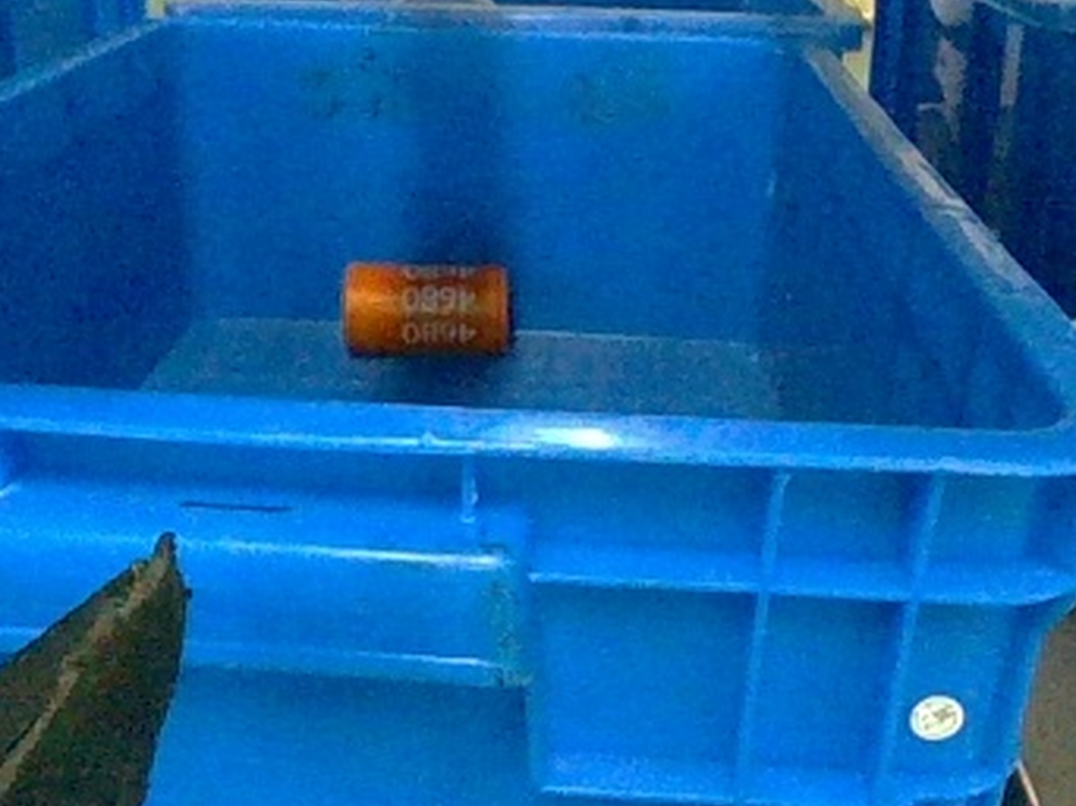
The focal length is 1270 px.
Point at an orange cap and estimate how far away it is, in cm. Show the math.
Position in the image: (404, 310)
Endpoints: (344, 310), (508, 310)
Span in pixels = 508 − 344 = 164 px
True span ≈ 7.7 cm
Distance = focal length × true span ÷ span in pixels = 1270 × 7.7 ÷ 164 = 59.6 cm
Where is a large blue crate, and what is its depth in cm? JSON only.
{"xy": [655, 609], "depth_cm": 22.8}
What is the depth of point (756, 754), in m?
0.242
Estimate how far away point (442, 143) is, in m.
0.615
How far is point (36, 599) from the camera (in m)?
0.219
